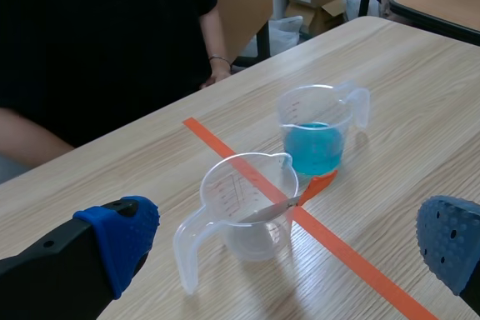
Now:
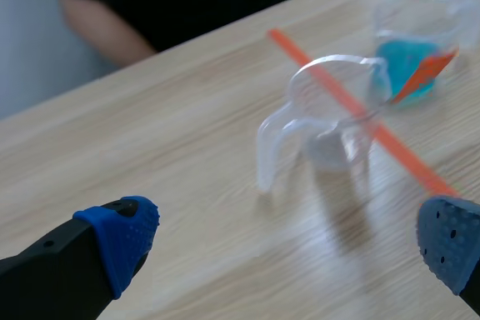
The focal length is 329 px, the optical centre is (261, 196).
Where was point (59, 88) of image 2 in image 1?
out of view
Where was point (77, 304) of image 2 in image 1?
on the gripper
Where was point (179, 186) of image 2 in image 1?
hidden
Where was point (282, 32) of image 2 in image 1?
[197, 120]
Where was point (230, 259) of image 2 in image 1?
out of view
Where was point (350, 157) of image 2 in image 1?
[273, 243]
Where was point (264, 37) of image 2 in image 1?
[180, 127]
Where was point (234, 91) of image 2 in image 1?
[154, 184]
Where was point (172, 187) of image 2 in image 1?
hidden
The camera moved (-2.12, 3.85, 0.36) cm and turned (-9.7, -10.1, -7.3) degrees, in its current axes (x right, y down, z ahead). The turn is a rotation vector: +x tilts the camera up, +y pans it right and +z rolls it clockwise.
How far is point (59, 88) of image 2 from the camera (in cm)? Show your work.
Match in image 1: out of view, so can't triangulate
Depth ≈ 72.9 cm
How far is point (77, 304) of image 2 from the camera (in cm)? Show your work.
Match in image 1: it moves with the camera, so can't triangulate
Depth ≈ 7.9 cm
